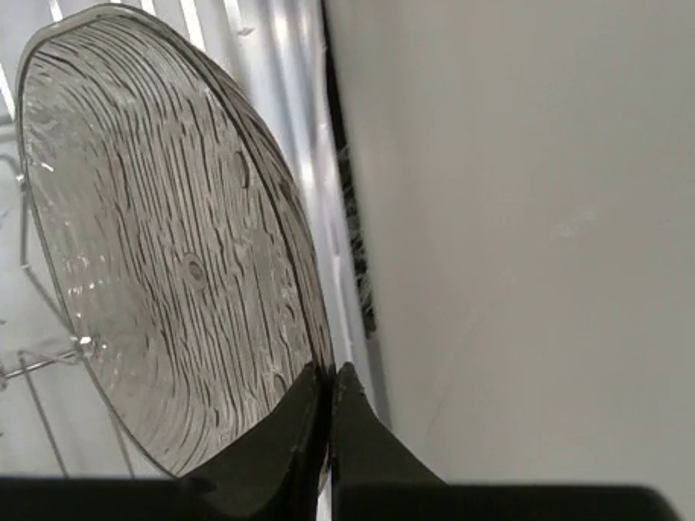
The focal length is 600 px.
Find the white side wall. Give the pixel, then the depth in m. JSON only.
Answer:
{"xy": [583, 210], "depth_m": 0.310}

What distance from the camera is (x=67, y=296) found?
219mm

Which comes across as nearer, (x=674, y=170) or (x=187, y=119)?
(x=187, y=119)

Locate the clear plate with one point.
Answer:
(165, 225)

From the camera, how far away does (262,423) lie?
3.94 inches

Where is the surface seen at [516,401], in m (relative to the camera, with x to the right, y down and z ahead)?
(0.110, 0.092, 0.380)

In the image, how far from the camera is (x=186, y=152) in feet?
0.519

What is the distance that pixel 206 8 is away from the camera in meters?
0.341

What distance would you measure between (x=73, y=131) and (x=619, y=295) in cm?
25.9

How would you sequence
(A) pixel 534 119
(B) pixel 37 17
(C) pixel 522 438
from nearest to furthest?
(B) pixel 37 17 → (A) pixel 534 119 → (C) pixel 522 438

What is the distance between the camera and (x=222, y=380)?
0.589ft

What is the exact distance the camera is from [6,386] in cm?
29.3

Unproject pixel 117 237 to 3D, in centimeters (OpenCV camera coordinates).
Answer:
(-7.3, -0.7, 19.0)

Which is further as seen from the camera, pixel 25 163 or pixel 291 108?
pixel 291 108

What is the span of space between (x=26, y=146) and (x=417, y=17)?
0.850 ft

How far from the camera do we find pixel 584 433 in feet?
1.114

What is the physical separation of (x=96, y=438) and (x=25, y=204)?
12.9 cm

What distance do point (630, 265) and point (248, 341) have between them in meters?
0.213

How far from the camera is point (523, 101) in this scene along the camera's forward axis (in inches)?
12.82
